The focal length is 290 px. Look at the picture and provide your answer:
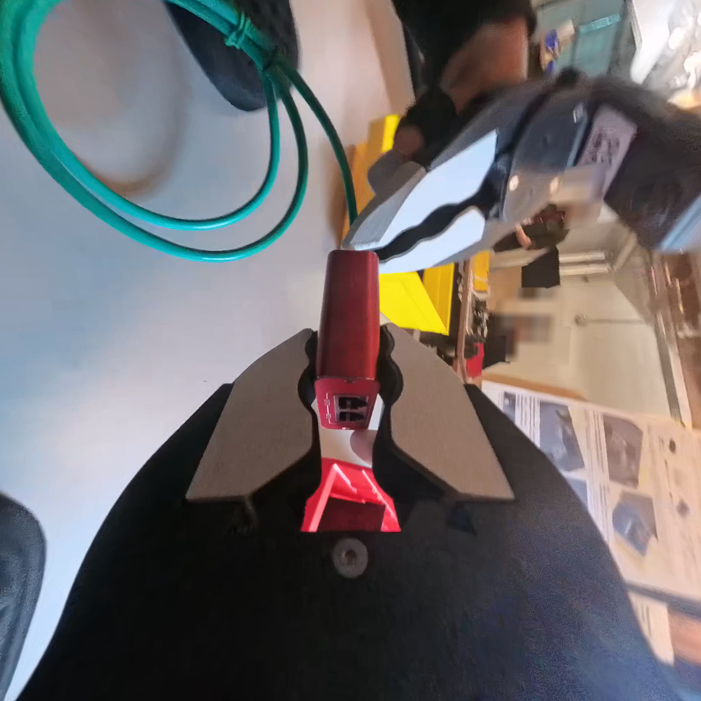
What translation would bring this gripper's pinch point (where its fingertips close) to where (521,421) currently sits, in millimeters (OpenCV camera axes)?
(325, 143, 413)

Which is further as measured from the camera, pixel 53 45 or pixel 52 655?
pixel 53 45

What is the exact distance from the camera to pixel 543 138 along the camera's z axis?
6.22 inches

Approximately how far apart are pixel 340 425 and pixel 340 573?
3.41 inches

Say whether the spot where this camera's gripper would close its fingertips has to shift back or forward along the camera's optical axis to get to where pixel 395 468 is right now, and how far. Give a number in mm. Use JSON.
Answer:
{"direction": "back", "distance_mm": 75}

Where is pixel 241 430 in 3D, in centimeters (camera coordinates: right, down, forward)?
(-2.9, 2.1, 7.8)

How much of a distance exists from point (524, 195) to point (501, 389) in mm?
473

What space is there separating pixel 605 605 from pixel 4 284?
0.21m

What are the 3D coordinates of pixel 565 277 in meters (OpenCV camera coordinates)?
(3.530, -1.201, 4.824)

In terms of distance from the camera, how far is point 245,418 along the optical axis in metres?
0.08

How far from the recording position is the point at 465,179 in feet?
0.52

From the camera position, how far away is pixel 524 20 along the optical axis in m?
0.17

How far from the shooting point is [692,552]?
0.49 metres

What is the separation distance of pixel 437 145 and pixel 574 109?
8.0 cm

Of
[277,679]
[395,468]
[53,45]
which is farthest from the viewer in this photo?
[53,45]

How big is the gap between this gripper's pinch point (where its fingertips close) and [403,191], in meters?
0.08

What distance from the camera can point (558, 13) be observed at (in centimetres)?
397.4

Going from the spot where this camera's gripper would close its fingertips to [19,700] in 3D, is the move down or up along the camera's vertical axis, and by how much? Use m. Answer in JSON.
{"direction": "down", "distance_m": 0.055}

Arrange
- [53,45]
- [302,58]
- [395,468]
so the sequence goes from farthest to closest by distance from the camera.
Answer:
[302,58] → [53,45] → [395,468]

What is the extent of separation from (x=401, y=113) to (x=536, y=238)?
3464mm

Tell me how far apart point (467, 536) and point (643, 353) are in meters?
5.59

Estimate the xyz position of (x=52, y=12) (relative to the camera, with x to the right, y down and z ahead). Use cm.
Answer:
(-13.1, -14.9, 13.0)

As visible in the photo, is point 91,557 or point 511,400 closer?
point 91,557

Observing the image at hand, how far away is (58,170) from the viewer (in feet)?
0.43

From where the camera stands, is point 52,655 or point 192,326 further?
point 192,326

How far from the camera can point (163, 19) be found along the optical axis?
0.17 meters

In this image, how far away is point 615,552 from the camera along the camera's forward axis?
1.578ft
